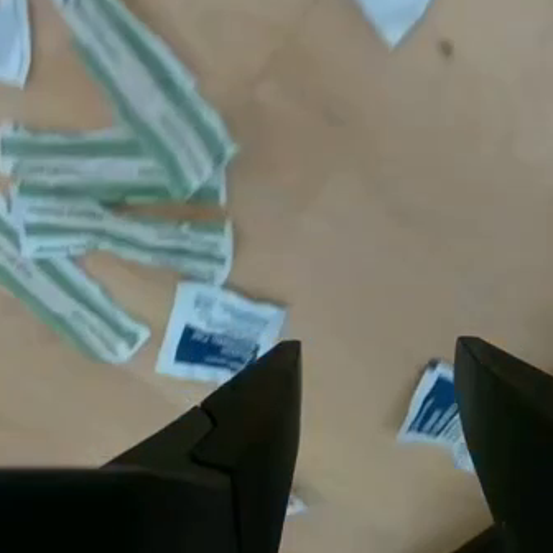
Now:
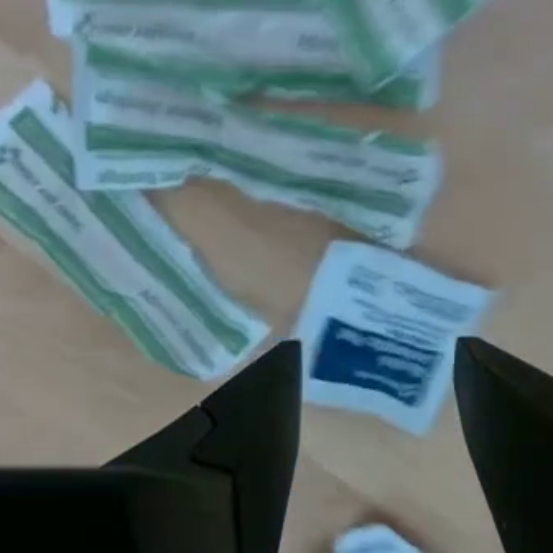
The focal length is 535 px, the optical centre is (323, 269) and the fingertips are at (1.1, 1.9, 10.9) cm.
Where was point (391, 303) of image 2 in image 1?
[222, 317]
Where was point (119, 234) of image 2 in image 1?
[55, 279]
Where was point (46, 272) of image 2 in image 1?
[13, 301]
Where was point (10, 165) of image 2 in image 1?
out of view
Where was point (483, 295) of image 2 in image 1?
[278, 311]
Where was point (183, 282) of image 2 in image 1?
[96, 306]
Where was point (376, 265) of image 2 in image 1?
[209, 295]
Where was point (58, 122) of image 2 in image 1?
[11, 218]
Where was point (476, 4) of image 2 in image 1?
[229, 157]
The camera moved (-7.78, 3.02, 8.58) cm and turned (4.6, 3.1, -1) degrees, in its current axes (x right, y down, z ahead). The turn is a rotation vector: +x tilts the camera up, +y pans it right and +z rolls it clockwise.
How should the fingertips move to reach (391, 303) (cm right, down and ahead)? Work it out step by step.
Match in image 1: (222, 317)
Lens distortion: small
With the camera's turn undone = (222, 317) rotated by (-4.6, -3.1, 1) degrees = (189, 359)
Shift in x = 189 - 391 = -202 px
Pixels from centre = 189 - 323 = -134 px
Depth = (focal length * move right - pixels from centre * move ahead) / shift = (535 * (-7.78) - (-134) * 8.58) / (-202) = (-4162.3 - (-1149.72)) / (-202) = -3012.58 / (-202) = 14.9 cm
Right of the camera = (x - centre x) * depth / focal length = (391 - 323) * 14.9 / 535 = 1.9 cm
Down from the camera = (y - centre y) * depth / focal length = (303 - 269) * 14.9 / 535 = 0.9 cm
From the fingertips = (right, down, depth) - fingertips = (1.9, 0.9, 14.9) - (1.1, 1.9, 10.9) = (0.8, -1.0, 4.0) cm
Between the fingers? no
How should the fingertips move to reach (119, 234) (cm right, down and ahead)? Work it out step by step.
Match in image 1: (55, 279)
Lens distortion: small
With the camera's turn undone = (55, 279) rotated by (-4.6, -3.1, 1) degrees = (16, 318)
Shift in x = 16 - 119 = -103 px
Pixels from centre = 16 - 323 = -307 px
Depth = (focal length * move right - pixels from centre * move ahead) / shift = (535 * (-7.78) - (-307) * 8.58) / (-103) = (-4162.3 - (-2634.06)) / (-103) = -1528.24 / (-103) = 14.8 cm
Right of the camera = (x - centre x) * depth / focal length = (119 - 323) * 14.8 / 535 = -5.6 cm
Down from the camera = (y - centre y) * depth / focal length = (234 - 269) * 14.8 / 535 = -1.0 cm
From the fingertips = (right, down, depth) - fingertips = (-5.6, -1.0, 14.8) - (1.1, 1.9, 10.9) = (-6.7, -2.9, 3.9) cm
Between the fingers? no
